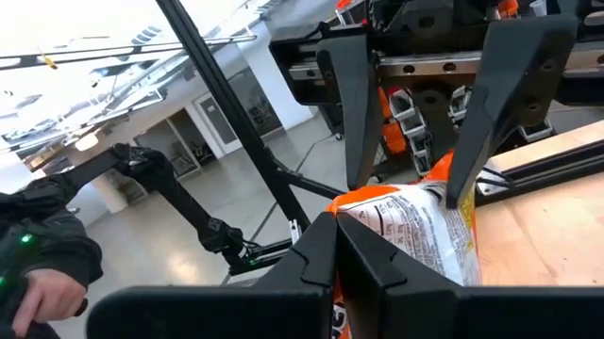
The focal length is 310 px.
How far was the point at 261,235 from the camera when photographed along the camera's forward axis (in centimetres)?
318.5

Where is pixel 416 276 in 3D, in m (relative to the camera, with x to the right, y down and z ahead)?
(0.023, 0.021, 0.061)

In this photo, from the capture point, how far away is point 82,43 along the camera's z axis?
11.767ft

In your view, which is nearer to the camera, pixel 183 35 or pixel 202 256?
pixel 183 35

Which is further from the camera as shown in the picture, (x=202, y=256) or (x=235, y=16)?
(x=235, y=16)

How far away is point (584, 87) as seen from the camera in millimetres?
150

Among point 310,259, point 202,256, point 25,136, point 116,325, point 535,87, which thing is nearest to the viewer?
point 116,325

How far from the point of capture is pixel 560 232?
1.529 ft

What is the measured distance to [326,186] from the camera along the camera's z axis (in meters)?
0.681

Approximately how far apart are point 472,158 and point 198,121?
5792mm

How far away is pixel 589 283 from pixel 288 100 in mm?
5387

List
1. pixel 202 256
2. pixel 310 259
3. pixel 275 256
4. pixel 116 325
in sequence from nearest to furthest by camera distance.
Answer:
pixel 116 325
pixel 310 259
pixel 275 256
pixel 202 256

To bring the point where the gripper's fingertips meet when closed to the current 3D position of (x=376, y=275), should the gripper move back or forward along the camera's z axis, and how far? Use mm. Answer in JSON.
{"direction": "back", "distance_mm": 47}

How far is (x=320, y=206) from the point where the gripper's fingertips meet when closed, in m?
2.856

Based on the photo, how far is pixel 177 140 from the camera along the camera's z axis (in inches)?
215.95

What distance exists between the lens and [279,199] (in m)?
0.708

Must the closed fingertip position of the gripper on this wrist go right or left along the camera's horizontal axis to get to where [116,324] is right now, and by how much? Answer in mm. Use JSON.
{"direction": "left", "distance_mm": 33}

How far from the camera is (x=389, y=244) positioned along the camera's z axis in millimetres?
77

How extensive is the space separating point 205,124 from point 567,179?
555.0 cm

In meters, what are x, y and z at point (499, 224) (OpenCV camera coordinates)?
(0.351, 0.096, 0.541)

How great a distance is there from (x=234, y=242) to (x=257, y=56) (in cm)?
502.8

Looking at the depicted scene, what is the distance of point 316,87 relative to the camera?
0.679ft

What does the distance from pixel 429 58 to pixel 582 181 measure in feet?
1.865

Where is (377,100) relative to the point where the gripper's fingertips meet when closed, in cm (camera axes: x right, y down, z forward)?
(2.7, -5.5, 4.8)

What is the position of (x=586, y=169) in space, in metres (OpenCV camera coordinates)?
(0.502, -0.002, 0.535)

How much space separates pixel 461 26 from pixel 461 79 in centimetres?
2.8

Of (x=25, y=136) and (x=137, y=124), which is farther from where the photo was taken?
(x=137, y=124)
